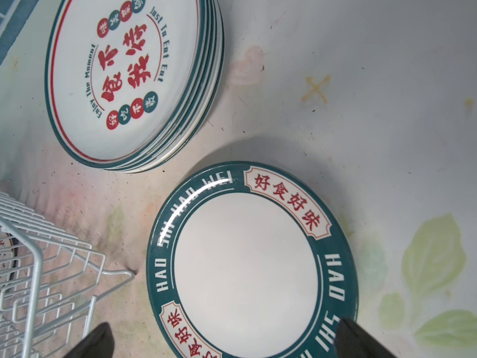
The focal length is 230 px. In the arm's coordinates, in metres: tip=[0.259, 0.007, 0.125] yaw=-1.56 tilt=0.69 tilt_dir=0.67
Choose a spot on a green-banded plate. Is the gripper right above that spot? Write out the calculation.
Green-banded plate: pixel (243, 270)
Going straight down, the gripper lands at: (276, 275)
Offset right in the picture: about -0.029 m
Offset up in the picture: about 0.000 m
Picture right, in the arm's axes = (cos(yaw), sin(yaw)) = (cos(-1.56), sin(-1.56)) = (0.011, -1.000)
Picture up, in the arm's axes = (-sin(yaw), cos(yaw)) = (1.000, 0.011)
Move = offset right * picture right + offset up * picture up = -0.029 * (0.011, -1.000) + 0.000 * (1.000, 0.011) = (0.000, 0.029) m
Target = tip + move = (0.259, 0.007) + (0.000, 0.029) = (0.259, 0.036) m
Distance to move = sqrt(0.000^2 + 0.029^2) = 0.029 m
Lined up (within 0.02 m)? 0.029 >= 0.02, so no
